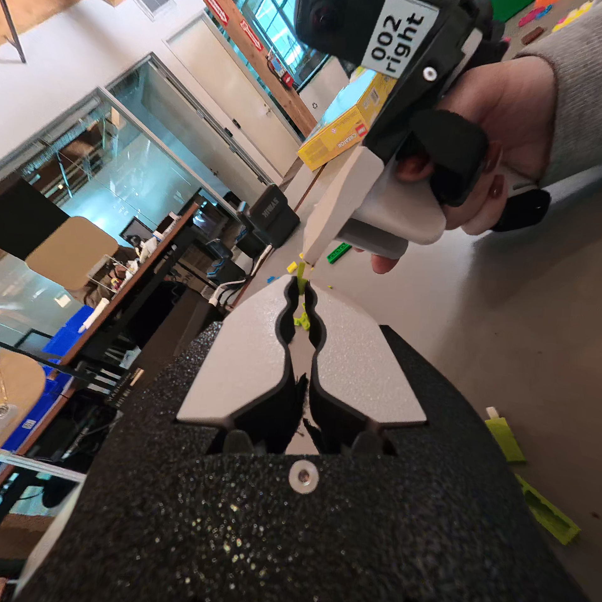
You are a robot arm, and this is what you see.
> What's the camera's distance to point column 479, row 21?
~0.135 m.
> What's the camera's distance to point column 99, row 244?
~1.340 m.
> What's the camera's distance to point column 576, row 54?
~0.116 m.
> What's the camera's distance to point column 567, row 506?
~0.095 m.
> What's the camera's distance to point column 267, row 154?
~4.521 m.
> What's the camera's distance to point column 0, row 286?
~2.629 m.
